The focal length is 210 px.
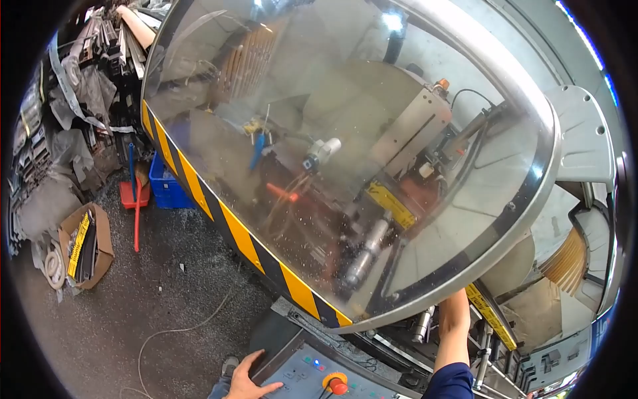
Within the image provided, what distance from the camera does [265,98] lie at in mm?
841

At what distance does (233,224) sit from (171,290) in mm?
1262

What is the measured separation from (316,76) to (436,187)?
24.15 inches

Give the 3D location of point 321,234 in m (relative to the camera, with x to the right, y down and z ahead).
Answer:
(0.012, 0.096, 0.630)

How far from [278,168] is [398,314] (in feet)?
1.686

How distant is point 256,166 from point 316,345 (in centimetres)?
58.9

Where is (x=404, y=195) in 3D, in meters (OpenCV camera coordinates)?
(0.304, -0.030, 0.670)

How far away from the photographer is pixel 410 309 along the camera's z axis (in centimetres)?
22.6

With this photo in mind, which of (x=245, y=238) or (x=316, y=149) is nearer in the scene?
(x=245, y=238)

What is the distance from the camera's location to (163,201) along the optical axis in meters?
1.289

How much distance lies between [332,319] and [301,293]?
0.077m

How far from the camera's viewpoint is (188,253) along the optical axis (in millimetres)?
1261

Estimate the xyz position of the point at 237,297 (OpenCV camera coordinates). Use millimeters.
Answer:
(-574, 672, 1266)

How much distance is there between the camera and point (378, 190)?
2.259 ft

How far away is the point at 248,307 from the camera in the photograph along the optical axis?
1.266 meters

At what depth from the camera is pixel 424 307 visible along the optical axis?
0.708ft

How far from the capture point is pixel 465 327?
0.920 ft

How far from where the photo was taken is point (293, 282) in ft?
1.036

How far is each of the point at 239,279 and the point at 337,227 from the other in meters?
1.082
